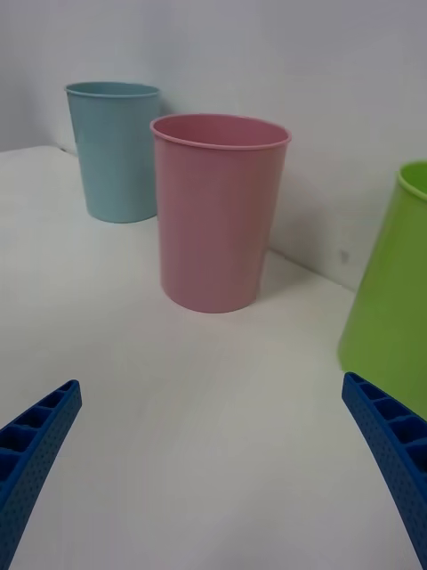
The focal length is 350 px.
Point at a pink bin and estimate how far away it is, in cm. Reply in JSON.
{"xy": [221, 214], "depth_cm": 38.6}
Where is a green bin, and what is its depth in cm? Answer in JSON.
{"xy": [391, 294], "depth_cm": 31.2}
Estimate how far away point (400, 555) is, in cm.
26.4
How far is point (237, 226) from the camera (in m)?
0.399
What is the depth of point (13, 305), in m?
0.465
